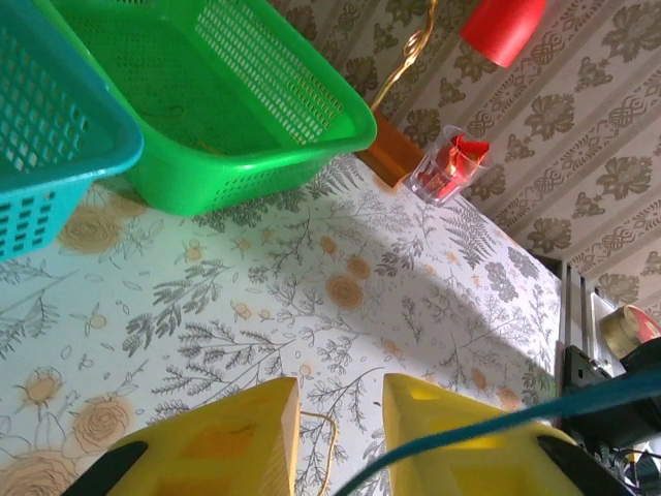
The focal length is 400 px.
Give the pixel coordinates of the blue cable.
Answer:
(448,438)

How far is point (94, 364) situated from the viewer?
243 millimetres

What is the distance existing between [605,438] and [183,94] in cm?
57.3

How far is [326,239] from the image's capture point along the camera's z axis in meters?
0.420

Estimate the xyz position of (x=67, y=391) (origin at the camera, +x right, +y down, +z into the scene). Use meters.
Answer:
(-0.152, 0.081, 0.228)

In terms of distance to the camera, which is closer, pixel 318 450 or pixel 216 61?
pixel 318 450

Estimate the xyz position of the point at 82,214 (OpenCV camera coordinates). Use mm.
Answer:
(-189, -26, 300)

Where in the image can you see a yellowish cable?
(329,454)

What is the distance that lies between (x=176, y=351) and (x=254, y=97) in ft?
1.112

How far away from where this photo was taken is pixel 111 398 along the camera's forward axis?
9.30 inches

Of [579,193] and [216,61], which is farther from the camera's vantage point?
[579,193]

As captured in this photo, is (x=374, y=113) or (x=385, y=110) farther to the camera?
(x=385, y=110)

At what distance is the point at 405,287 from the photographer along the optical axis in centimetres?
43.3

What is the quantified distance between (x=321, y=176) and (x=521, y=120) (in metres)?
0.345

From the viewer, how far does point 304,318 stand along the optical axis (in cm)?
34.2

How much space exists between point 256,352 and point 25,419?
0.139 meters

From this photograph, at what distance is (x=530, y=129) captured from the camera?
61.3 cm

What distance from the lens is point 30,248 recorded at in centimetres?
25.2

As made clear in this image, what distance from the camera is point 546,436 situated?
64 millimetres
